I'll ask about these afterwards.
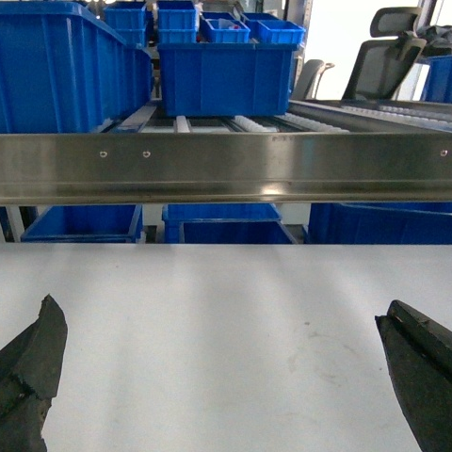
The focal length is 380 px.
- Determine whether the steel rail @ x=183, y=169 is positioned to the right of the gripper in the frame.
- no
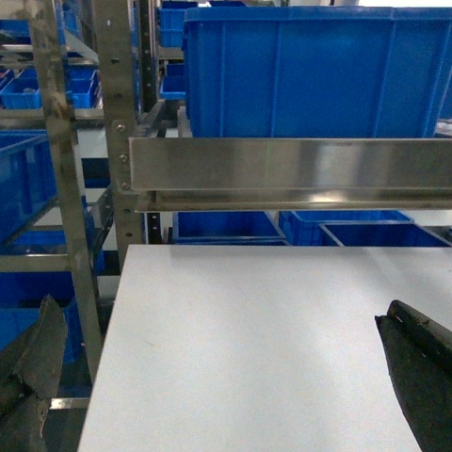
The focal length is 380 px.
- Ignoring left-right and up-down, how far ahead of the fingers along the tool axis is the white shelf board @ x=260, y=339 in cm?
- 24.0 centimetres along the approach axis.
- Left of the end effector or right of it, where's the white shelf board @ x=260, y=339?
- The answer is right.
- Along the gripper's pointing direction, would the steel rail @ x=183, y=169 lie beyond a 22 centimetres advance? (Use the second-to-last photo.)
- yes
